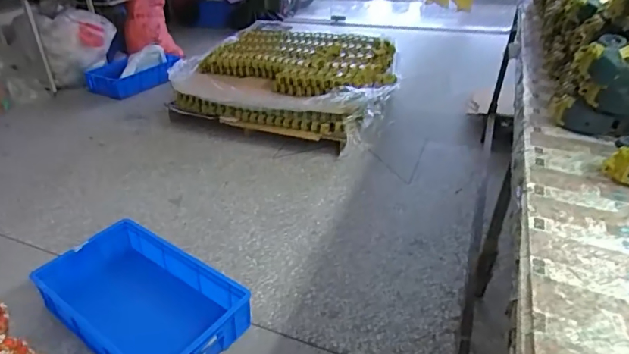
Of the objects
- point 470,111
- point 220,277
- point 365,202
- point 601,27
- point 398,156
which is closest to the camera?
point 601,27

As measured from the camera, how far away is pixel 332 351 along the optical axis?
50.31 inches

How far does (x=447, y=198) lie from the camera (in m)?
1.990

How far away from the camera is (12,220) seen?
5.995 feet

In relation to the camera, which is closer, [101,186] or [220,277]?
[220,277]

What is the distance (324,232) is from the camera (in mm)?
1771

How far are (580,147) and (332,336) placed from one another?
0.815m

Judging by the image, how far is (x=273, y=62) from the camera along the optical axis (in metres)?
2.844

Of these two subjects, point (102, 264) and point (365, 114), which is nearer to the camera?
point (102, 264)

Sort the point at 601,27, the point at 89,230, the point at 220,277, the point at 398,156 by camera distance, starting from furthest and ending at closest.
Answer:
1. the point at 398,156
2. the point at 89,230
3. the point at 220,277
4. the point at 601,27

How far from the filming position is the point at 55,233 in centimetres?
171.1

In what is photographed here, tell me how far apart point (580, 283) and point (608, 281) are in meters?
0.033

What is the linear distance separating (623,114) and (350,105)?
1.564 m

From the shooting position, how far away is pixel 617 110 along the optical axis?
88.0cm

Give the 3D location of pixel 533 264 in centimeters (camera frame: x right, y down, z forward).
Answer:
(26.7, 11.0, 58.6)

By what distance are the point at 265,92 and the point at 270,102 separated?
0.604 ft

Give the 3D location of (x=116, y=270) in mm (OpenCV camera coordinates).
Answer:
(-700, 330, 1447)

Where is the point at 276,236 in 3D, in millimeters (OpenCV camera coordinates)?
(-159, 238, 1744)

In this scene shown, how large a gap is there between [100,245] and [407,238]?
45.40 inches

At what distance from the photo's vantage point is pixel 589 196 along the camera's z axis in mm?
730

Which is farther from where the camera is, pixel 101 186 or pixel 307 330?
pixel 101 186

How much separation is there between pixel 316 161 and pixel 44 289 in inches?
57.51

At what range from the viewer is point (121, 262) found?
1.465 metres
